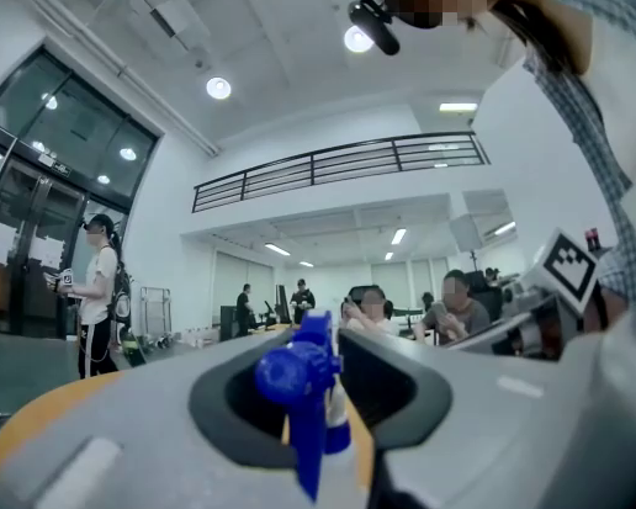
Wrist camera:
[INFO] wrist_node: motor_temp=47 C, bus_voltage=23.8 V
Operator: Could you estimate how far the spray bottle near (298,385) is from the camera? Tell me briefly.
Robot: Estimated at 0.07m.
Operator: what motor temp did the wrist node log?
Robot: It logged a motor temp of 47 C.
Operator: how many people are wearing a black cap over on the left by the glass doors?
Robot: Just one
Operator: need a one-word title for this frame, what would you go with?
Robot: Workspace
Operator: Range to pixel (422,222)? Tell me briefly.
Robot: 3.18m or so.
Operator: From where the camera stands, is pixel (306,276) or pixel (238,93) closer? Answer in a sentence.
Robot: Pixel (238,93) is closest.
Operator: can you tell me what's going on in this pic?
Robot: A wide-angle gripper view shows a blue spray nozzle up close on a table, with several people standing and sitting around a bright white room with a railed upper level.
